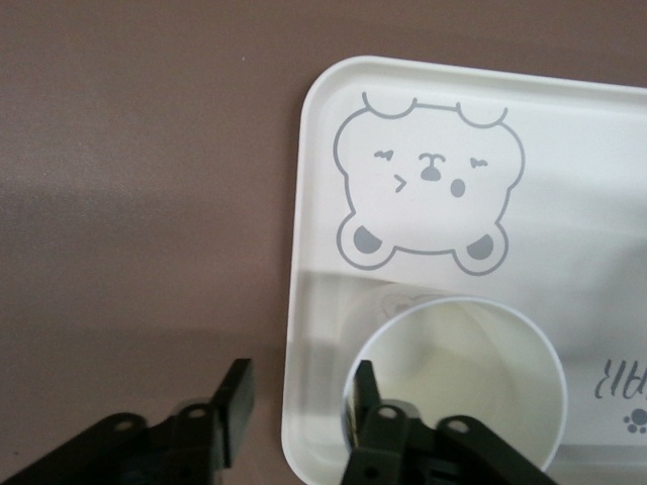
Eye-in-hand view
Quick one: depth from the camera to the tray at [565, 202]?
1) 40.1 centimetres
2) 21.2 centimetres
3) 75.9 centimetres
2
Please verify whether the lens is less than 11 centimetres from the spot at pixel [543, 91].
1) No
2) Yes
1
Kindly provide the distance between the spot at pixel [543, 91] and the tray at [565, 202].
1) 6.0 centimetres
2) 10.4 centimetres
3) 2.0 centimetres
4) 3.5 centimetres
1
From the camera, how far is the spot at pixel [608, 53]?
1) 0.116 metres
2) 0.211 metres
2
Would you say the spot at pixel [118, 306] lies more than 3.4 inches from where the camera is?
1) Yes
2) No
1
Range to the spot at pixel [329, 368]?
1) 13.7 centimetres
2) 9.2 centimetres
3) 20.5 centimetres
3
